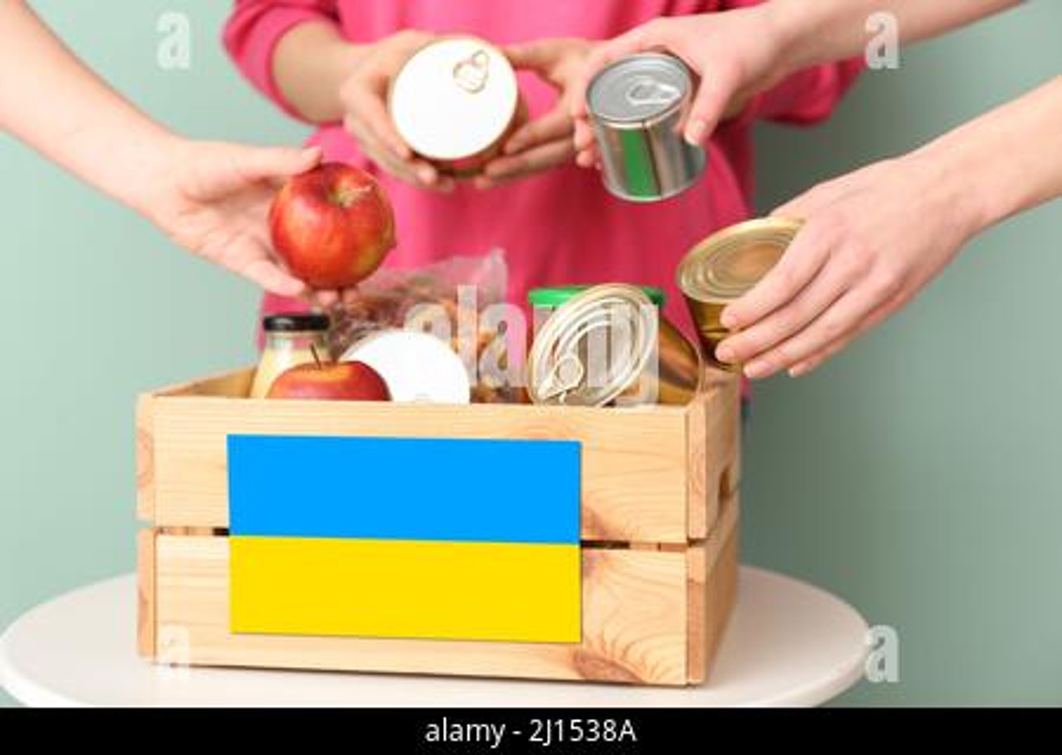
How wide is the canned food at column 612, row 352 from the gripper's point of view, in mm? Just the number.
73

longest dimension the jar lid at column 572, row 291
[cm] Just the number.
8.8

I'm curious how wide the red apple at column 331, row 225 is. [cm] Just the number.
8.1

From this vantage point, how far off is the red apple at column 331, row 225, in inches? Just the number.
63.7

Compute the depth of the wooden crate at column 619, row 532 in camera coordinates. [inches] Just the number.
57.3

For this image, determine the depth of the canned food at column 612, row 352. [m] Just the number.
1.500

